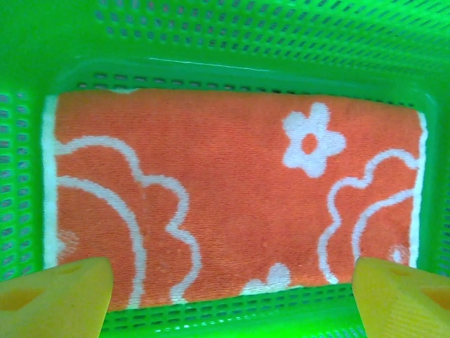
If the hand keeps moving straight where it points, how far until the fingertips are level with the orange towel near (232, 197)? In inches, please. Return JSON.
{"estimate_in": 3.3}

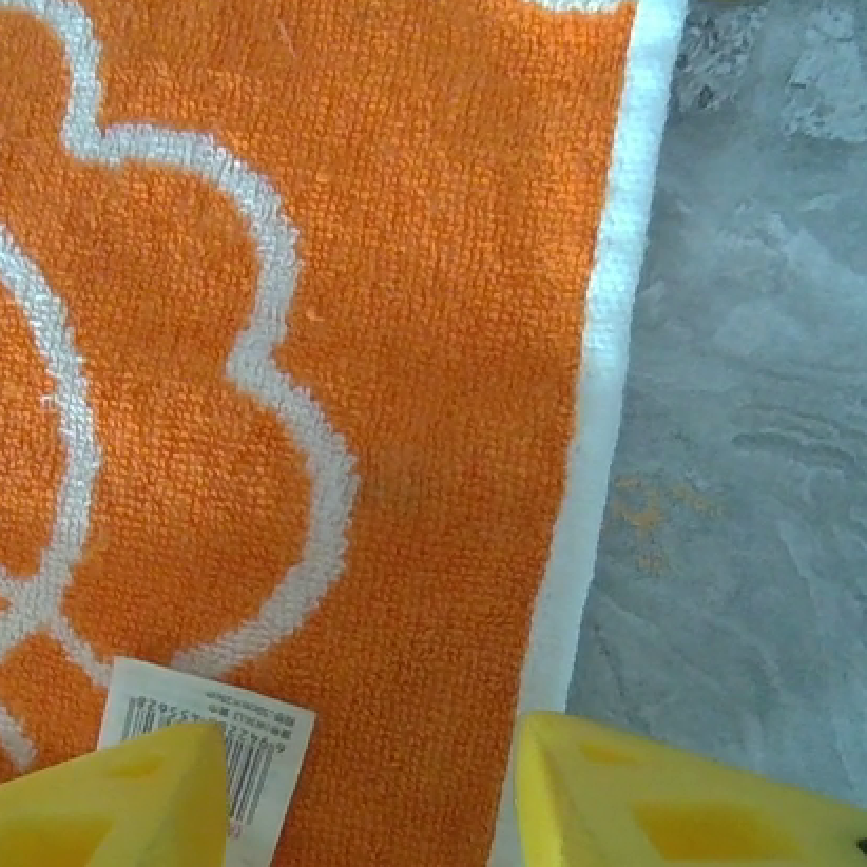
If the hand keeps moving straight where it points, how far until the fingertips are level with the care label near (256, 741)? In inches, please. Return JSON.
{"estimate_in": 0.9}

